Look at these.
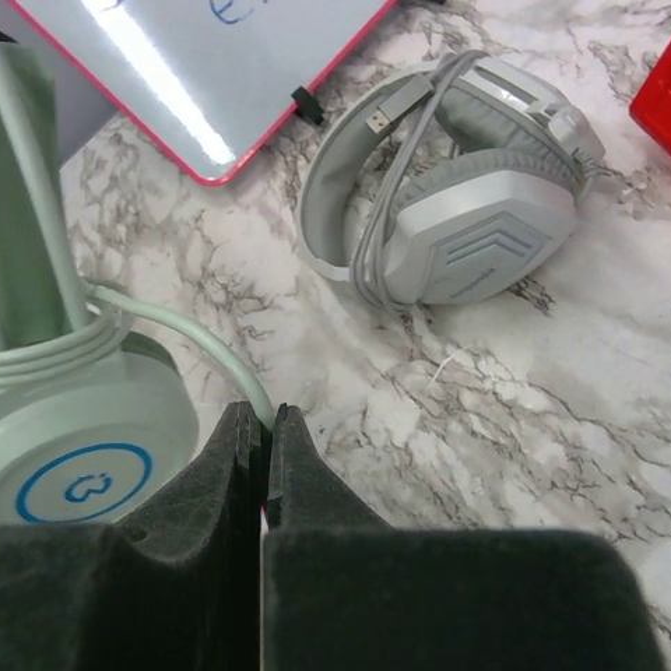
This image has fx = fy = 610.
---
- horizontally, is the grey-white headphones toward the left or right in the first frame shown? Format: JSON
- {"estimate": "right"}
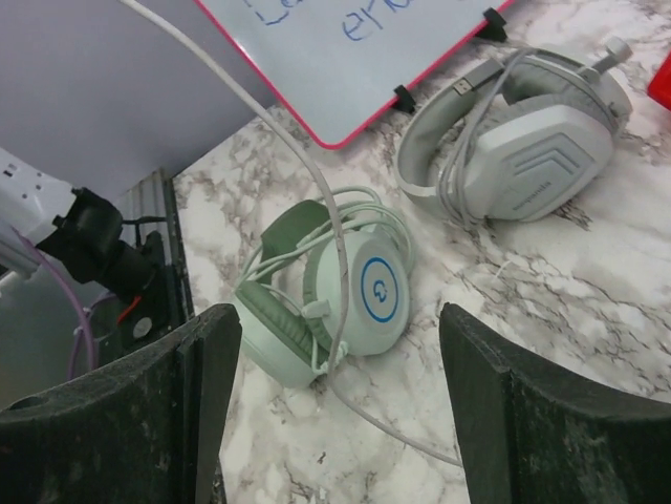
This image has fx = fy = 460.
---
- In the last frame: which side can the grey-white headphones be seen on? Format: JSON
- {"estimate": "right"}
